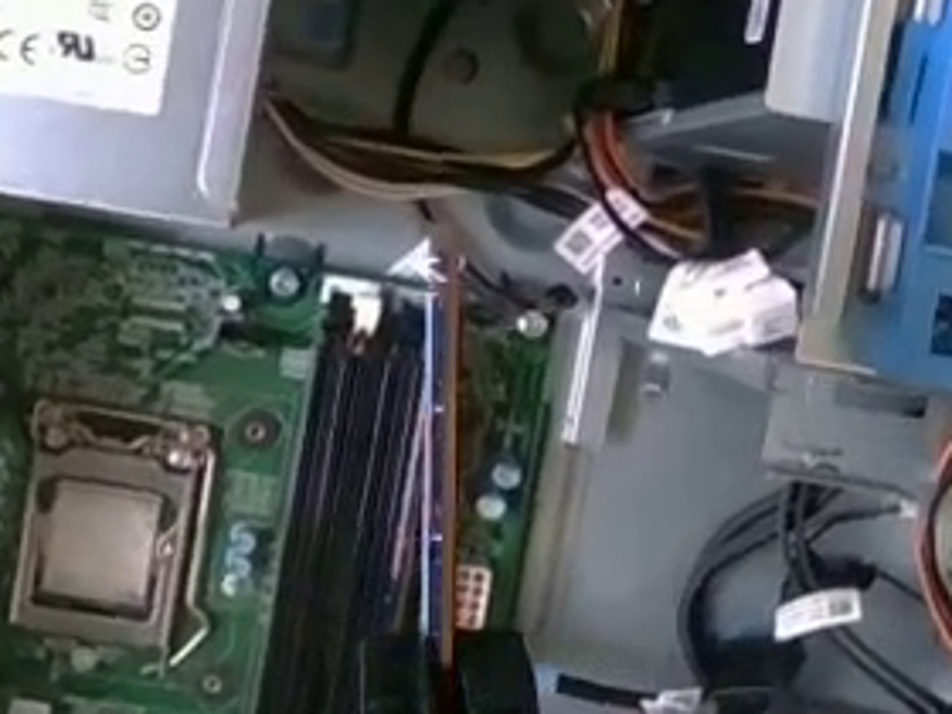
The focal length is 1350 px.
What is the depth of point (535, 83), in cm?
39.6
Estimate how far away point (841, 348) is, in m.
0.245
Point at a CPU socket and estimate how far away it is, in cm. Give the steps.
Pixel: (117, 501)
Edge pixels: (93, 639), (127, 414)
Size in the image = sqrt((127 - 93)^2 + (639 - 414)^2) = 228 px
Real size ≈ 6.5 cm
Distance from the camera = focal length * real size / size in the image = 1350 * 6.5 / 228 = 38.5 cm
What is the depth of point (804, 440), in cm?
35.0
